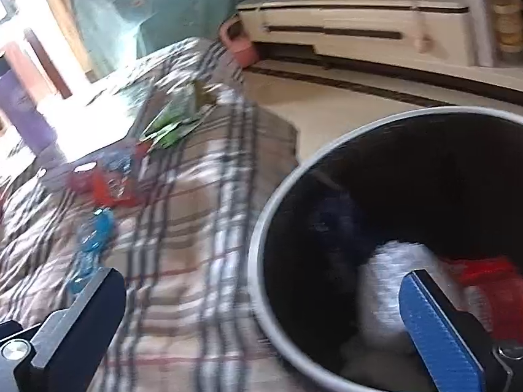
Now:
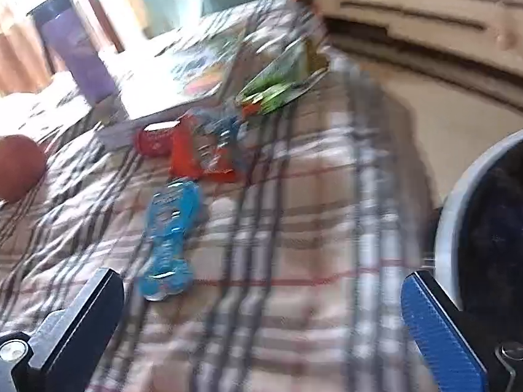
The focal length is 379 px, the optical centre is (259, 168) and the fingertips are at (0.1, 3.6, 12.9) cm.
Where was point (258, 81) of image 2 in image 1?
[156, 122]
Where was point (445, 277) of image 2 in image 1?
[256, 254]
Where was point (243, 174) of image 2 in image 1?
[142, 198]
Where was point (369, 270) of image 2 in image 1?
[219, 256]
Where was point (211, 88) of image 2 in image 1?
[126, 130]
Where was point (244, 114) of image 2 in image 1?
[138, 152]
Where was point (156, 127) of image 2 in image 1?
[82, 168]
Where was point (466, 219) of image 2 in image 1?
[284, 212]
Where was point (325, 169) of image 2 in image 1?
[198, 187]
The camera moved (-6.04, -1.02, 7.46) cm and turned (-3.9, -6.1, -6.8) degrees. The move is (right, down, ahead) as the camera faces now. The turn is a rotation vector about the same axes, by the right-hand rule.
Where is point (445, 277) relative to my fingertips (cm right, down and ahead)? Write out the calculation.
Same point in image 1: (256, 254)
Lens distortion: too large to triangulate
Estimated depth ≈ 13.6 cm
Right of the camera ≈ 7.6 cm
Down from the camera ≈ 4.4 cm
From the fingertips = (right, down, depth) - fingertips = (7.6, 4.4, 13.6) - (0.1, 3.6, 12.9) = (7.5, 0.8, 0.7) cm
Between the fingers? no
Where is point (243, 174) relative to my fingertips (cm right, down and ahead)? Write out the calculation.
Same point in image 1: (142, 198)
Lens distortion: too large to triangulate
Estimated depth ≈ 27.6 cm
Right of the camera = (x - centre x) × depth / focal length = (243 - 259) × 27.6 / 379 = -1.2 cm
Down from the camera = (y - centre y) × depth / focal length = (174 - 168) × 27.6 / 379 = 0.4 cm
From the fingertips = (right, down, depth) - fingertips = (-1.2, 0.4, 27.6) - (0.1, 3.6, 12.9) = (-1.3, -3.2, 14.7) cm
Between the fingers? no
